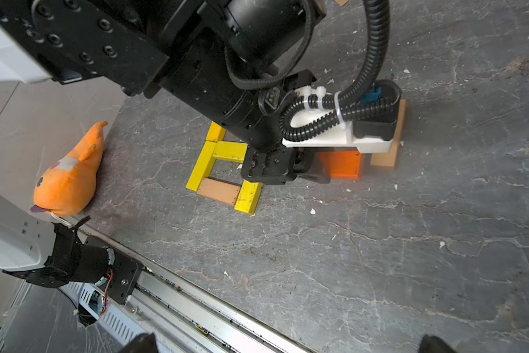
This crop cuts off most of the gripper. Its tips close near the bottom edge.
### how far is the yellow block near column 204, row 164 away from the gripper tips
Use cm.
42.8 centimetres

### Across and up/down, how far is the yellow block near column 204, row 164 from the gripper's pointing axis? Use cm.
left by 15.9 centimetres, down by 8.6 centimetres

